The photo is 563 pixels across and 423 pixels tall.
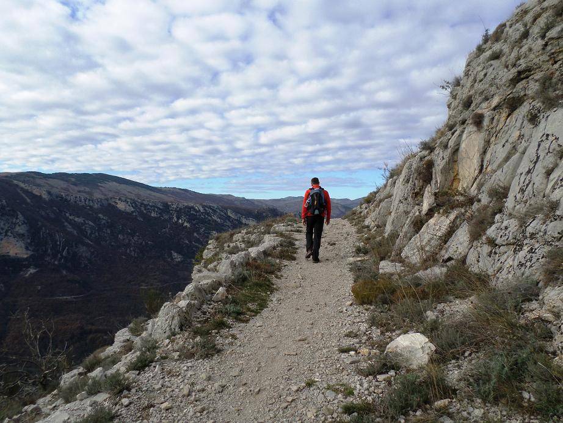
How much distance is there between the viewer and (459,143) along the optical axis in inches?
373

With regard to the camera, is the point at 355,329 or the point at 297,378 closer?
the point at 297,378

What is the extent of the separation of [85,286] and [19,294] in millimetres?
10622

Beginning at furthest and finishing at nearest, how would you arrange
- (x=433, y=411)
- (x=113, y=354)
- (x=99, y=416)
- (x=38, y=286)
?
(x=38, y=286) > (x=113, y=354) > (x=99, y=416) > (x=433, y=411)

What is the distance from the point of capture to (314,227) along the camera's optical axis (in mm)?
10383

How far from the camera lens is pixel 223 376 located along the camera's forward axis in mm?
4598

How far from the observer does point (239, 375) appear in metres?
4.62

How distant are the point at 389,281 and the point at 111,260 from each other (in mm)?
84132

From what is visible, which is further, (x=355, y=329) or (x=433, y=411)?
(x=355, y=329)

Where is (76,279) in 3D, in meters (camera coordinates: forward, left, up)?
(64.00, 44.31, -14.68)

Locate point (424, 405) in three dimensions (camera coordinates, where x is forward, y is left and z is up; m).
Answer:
(3.13, -1.50, -2.05)

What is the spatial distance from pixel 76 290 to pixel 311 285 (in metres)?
68.2

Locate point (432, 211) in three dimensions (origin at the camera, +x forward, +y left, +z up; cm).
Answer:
(909, -463, -1)

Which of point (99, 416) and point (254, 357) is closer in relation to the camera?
point (99, 416)

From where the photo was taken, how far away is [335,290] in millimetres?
7914

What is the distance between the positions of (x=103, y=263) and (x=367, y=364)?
84271 mm

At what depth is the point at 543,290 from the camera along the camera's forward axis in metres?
3.91

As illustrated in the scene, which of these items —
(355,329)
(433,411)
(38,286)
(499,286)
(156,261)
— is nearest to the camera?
(433,411)

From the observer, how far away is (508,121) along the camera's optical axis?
25.2 ft

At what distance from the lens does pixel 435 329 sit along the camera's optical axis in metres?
4.44

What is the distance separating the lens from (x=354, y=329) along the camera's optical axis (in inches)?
217

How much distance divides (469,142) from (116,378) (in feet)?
34.0

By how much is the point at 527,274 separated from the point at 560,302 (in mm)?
871
